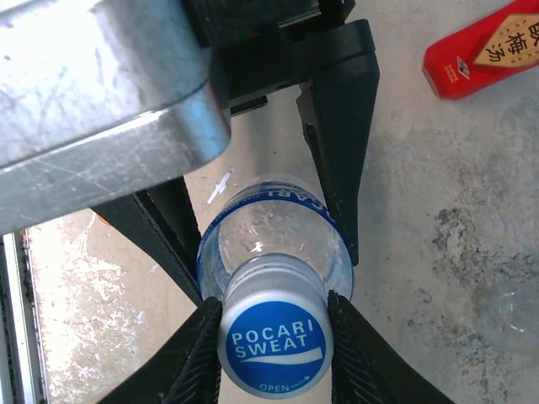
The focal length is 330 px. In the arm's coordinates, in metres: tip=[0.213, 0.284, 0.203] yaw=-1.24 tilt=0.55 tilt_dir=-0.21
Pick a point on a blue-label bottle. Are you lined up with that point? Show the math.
Blue-label bottle: pixel (278, 222)
Going straight down, the gripper lands at: (274, 312)
Error right in the picture ~ 0.009 m
Error up in the picture ~ 0.024 m
Picture right, in the arm's axes = (cos(yaw), sin(yaw)) = (cos(-1.24), sin(-1.24)) = (0.325, -0.946)
Picture up, in the arm's axes = (-sin(yaw), cos(yaw)) = (0.946, 0.325)
Move = error right * picture right + error up * picture up = 0.009 * (0.325, -0.946) + 0.024 * (0.946, 0.325) = (0.026, -0.001) m
New position = tip + move = (0.213, 0.284) + (0.026, -0.001) = (0.239, 0.283) m
Distance to move = sqrt(0.026**2 + (-0.001)**2) = 0.026 m
Lined up (within 0.02 m)? 0.026 >= 0.02, so no
